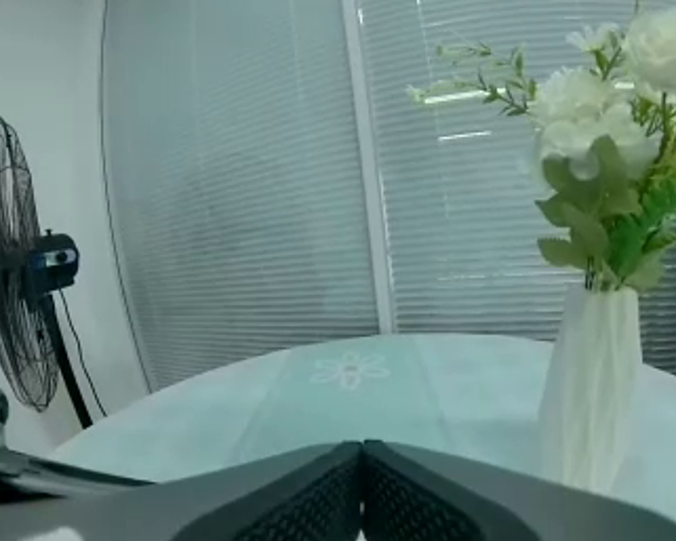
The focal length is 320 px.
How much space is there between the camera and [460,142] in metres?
0.658

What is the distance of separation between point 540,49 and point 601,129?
0.679 meters

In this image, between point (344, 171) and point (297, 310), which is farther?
point (297, 310)

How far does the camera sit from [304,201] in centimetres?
83.1

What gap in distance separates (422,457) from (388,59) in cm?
82.5

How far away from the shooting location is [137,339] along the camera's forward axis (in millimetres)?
1226

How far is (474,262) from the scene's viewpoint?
68.7 cm

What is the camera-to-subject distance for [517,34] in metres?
0.565

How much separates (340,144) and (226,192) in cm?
37.8

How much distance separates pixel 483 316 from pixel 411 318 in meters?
0.173

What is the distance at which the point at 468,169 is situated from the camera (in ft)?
2.169

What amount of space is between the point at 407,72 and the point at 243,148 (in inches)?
19.27

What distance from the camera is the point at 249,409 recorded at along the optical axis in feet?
1.569

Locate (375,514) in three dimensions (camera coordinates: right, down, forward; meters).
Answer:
(0.011, 0.080, 0.088)

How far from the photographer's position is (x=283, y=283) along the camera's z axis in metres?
0.897

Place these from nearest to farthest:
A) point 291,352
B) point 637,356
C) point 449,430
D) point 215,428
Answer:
point 637,356
point 449,430
point 215,428
point 291,352

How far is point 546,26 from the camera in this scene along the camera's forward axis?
0.535 metres

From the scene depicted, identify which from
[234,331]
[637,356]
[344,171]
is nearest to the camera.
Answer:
[637,356]

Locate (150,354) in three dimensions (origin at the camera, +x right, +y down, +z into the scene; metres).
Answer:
(-0.782, 0.341, 1.208)

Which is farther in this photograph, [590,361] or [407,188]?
[407,188]

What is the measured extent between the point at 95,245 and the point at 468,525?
4.905 feet

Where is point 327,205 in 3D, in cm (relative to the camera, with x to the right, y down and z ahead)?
(-2.8, -16.7, 80.8)

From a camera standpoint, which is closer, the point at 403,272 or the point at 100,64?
the point at 403,272
